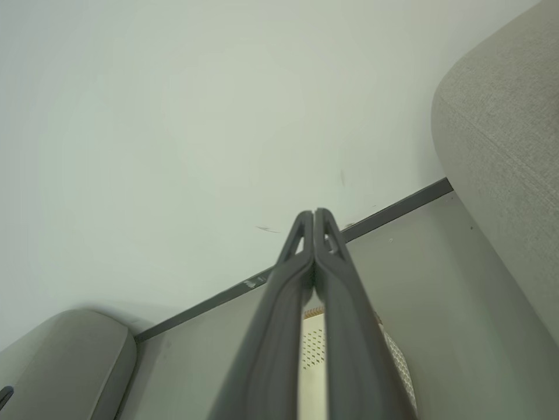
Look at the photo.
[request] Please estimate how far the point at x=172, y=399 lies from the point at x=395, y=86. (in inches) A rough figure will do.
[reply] Roughly 39 inches.
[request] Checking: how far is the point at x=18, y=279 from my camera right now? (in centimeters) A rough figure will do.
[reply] 102 centimeters from the camera.
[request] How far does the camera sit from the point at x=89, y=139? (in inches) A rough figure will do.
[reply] It's about 25 inches away.
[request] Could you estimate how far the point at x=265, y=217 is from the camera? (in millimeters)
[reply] Around 735 millimeters.
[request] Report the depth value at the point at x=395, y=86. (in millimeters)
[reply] Somewhere near 502 millimeters.
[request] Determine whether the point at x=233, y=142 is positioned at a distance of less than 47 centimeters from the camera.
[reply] No.
